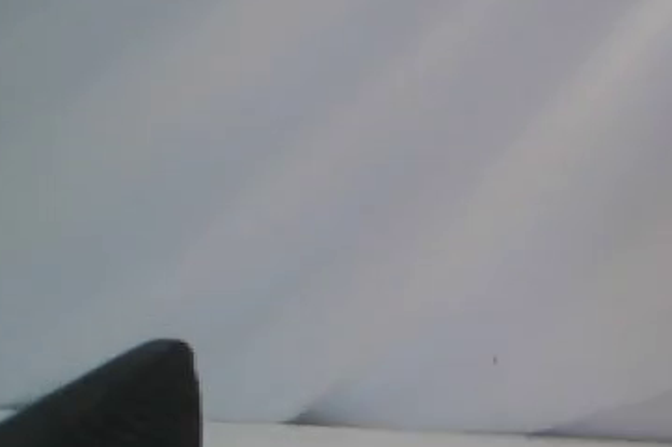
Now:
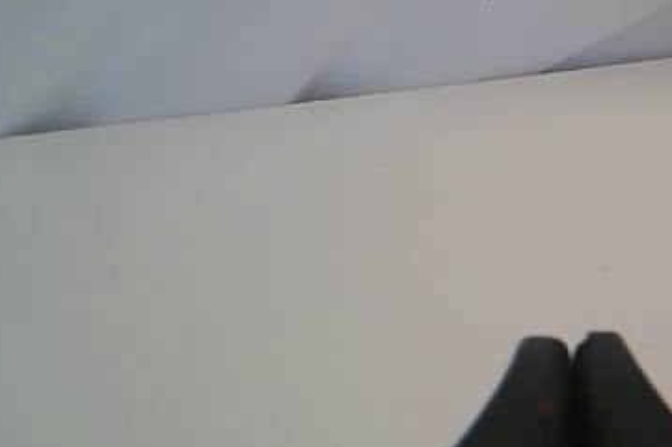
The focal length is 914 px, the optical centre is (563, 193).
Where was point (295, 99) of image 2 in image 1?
[291, 420]
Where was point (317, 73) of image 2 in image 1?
[322, 398]
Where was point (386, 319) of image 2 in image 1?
out of view
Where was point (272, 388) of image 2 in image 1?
out of view
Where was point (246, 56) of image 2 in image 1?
[262, 372]
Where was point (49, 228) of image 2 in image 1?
out of view
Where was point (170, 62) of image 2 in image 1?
hidden
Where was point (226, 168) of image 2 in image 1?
out of view
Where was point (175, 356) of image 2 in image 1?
out of view
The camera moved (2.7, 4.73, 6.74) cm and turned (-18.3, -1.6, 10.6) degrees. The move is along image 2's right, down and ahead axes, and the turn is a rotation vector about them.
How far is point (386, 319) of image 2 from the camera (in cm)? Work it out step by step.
Same point in image 1: out of view, so can't triangulate
Estimated depth ≈ 46.4 cm
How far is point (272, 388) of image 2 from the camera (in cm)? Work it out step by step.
Same point in image 1: out of view, so can't triangulate
Estimated depth ≈ 42.7 cm
